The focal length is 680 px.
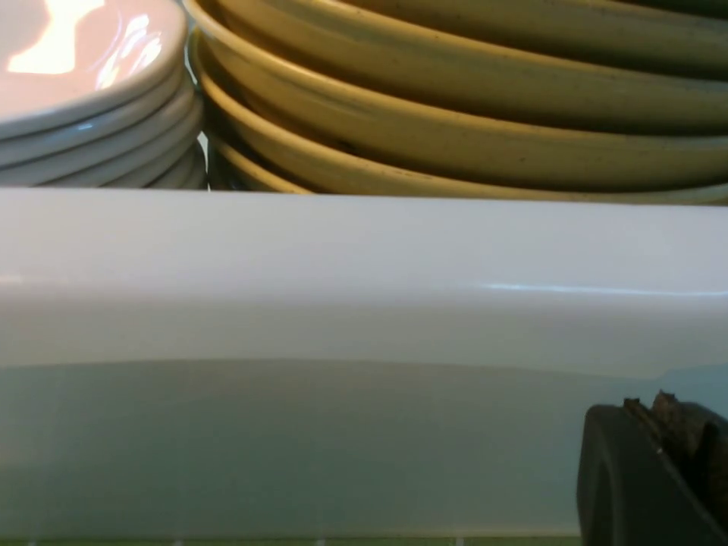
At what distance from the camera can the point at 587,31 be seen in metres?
0.159

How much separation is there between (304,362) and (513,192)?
0.278ft

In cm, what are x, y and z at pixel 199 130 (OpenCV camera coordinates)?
(-5.3, -4.6, 22.3)

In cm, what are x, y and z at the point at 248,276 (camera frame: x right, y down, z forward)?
(-2.1, 0.1, 12.2)

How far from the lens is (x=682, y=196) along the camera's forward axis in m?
0.187

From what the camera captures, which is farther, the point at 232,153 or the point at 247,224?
the point at 232,153

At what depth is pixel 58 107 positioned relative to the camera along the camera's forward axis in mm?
172

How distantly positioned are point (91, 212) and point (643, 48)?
128mm

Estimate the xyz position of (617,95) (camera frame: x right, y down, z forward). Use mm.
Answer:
(62, -43, 167)

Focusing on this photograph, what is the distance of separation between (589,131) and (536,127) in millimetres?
15

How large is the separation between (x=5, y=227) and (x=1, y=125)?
48mm

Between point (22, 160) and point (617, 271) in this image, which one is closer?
point (617, 271)

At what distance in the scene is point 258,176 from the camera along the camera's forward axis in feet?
0.689

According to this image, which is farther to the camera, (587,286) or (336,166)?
(336,166)

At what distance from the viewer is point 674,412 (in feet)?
0.355

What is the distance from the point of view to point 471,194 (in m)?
0.183

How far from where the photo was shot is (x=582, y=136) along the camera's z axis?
17.1 centimetres

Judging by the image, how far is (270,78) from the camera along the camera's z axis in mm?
191

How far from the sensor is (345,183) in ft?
0.644

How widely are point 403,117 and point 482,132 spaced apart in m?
0.021

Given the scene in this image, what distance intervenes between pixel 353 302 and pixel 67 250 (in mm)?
52
